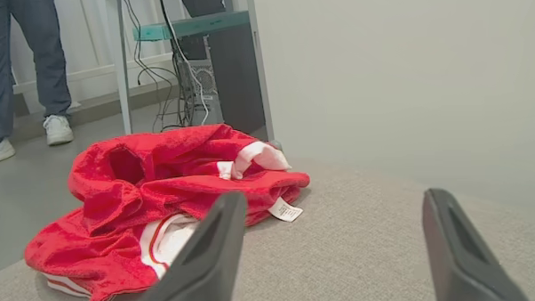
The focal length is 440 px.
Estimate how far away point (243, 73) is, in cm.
192.4
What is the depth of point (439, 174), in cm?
80.5
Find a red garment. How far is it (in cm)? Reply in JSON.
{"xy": [148, 176], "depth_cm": 42.4}
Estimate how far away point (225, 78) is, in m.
1.813
